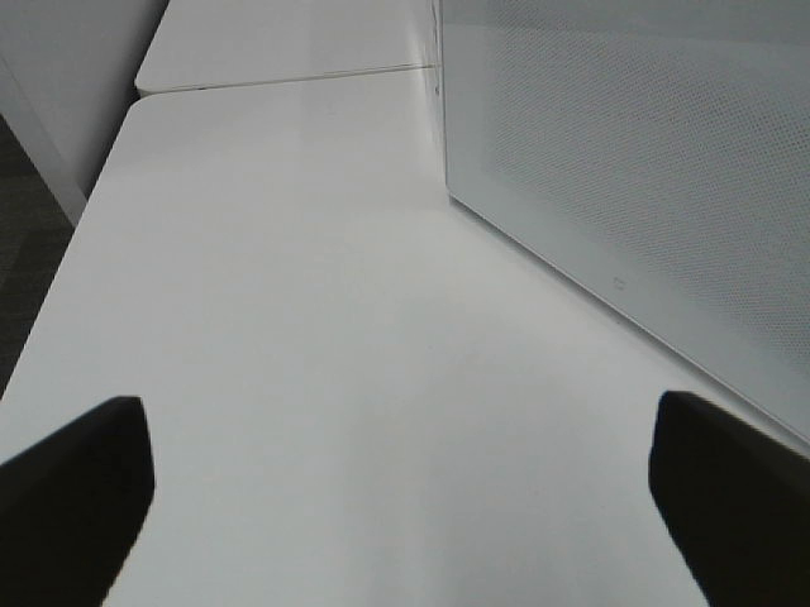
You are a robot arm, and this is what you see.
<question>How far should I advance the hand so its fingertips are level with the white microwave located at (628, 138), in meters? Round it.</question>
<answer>about 0.24m</answer>
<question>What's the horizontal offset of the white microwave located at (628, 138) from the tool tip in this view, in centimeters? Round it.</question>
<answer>right: 13cm</answer>
